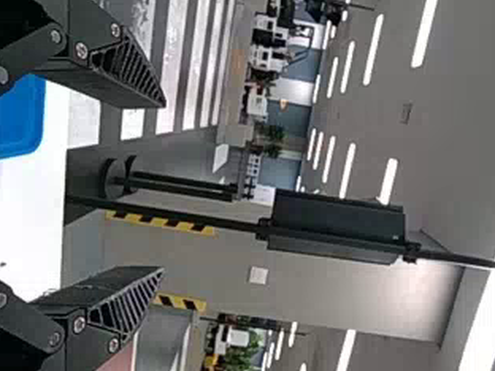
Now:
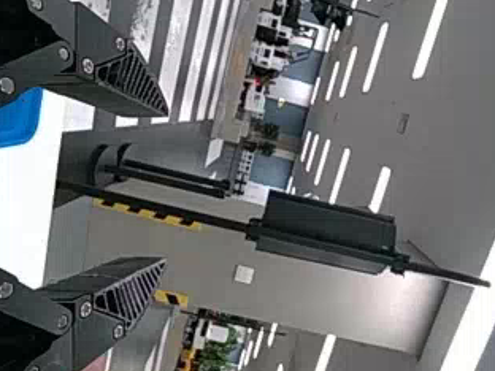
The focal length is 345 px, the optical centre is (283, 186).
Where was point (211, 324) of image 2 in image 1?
[231, 328]
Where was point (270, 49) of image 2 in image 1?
[268, 52]
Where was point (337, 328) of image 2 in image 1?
[356, 323]
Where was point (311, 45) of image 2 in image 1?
[309, 43]
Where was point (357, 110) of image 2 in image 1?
[360, 103]
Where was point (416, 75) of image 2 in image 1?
[415, 63]
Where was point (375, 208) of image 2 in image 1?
[384, 200]
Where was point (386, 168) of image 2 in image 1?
[392, 160]
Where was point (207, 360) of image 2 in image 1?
[230, 365]
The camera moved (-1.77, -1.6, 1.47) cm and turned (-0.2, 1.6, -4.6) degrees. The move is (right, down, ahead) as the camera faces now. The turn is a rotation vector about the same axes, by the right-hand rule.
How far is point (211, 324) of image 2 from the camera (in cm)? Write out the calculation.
Same point in image 1: (231, 328)
Lens distortion: small
With the camera's turn undone = (231, 328) rotated by (0.2, -1.6, 4.6) degrees = (210, 322)
Disparity in y = 322 - 324 = -2 px, too small to triangulate
Depth ≈ 820.8 cm
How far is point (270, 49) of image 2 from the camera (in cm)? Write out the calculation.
Same point in image 1: (268, 52)
Lens distortion: small
With the camera's turn undone = (268, 52) rotated by (0.2, -1.6, 4.6) degrees = (269, 49)
Disparity in x = 269 - 270 = -1 px, too small to triangulate
Depth ≈ 799.2 cm
